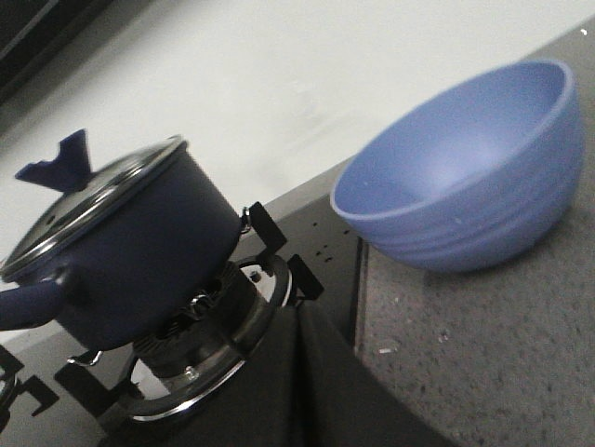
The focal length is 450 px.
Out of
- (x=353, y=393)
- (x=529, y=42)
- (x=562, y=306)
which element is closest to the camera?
(x=353, y=393)

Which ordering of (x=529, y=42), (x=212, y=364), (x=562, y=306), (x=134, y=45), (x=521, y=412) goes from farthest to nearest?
(x=134, y=45)
(x=529, y=42)
(x=212, y=364)
(x=562, y=306)
(x=521, y=412)

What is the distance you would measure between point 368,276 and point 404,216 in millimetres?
123

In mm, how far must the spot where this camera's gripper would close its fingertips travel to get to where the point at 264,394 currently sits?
44

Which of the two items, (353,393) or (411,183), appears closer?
(353,393)

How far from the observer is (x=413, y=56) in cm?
54.1

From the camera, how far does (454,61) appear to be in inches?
21.24

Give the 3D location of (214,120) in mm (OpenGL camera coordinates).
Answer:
(-114, 122, -597)

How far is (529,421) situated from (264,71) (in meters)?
0.482

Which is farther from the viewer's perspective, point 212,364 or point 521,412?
point 212,364

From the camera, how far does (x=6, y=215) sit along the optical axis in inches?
27.03

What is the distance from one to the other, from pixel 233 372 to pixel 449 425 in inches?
6.49

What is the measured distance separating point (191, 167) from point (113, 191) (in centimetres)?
6.9

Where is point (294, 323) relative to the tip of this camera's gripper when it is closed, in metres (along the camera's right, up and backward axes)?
(-0.002, 0.008, 0.017)

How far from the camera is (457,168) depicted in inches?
13.27

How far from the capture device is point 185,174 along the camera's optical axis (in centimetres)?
33.0

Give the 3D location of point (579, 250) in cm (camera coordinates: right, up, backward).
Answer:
(14.3, -1.9, -23.6)

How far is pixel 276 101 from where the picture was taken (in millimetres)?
580

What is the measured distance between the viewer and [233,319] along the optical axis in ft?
1.167

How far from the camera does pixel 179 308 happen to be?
313mm

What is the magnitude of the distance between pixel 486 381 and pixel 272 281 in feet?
0.702

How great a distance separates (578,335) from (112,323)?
10.51 inches

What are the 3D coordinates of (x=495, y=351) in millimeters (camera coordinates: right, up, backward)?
(92, -65, -217)

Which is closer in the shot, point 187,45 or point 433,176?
point 433,176

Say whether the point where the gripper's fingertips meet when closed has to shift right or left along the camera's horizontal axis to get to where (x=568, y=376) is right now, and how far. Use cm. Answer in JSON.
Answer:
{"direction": "right", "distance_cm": 10.8}

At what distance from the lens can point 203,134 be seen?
1.990ft

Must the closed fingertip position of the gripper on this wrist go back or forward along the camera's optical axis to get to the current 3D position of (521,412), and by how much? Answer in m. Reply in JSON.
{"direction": "forward", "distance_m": 0.069}
